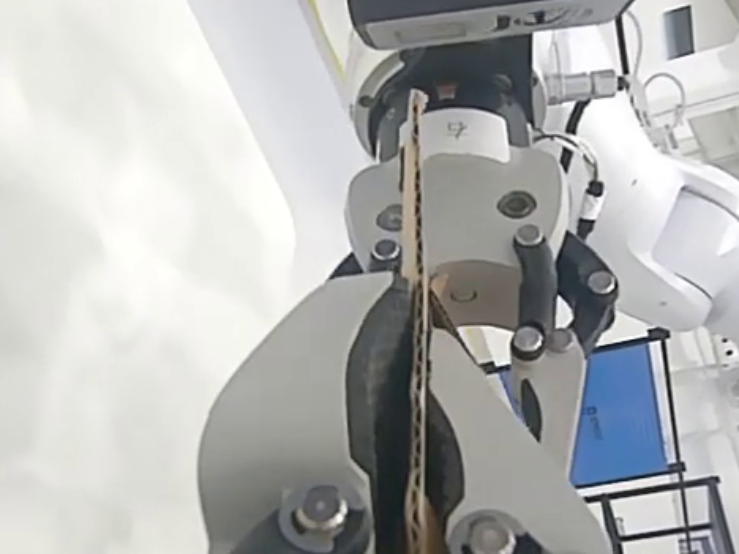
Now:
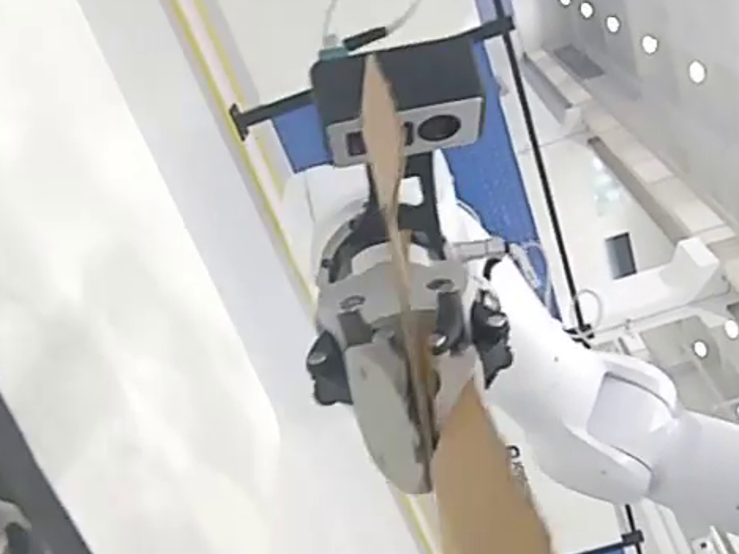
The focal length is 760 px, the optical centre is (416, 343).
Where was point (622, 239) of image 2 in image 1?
[683, 13]
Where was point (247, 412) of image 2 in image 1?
[255, 211]
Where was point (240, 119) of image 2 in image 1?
out of view
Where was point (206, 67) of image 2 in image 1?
out of view
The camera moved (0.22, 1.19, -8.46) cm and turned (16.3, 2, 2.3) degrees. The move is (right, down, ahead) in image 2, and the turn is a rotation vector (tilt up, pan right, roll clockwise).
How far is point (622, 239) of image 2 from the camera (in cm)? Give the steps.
Same point in image 1: (683, 13)
Lens distortion: small
With the camera's turn undone = (683, 13) rotated by (-16.3, -2, -2.3) degrees = (626, 241)
Disparity in x = 626 - 622 = 4 px, too small to triangulate
Depth ≈ 667.6 cm
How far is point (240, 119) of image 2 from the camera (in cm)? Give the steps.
Same point in image 1: out of view, so can't triangulate
Depth ≈ 309.2 cm
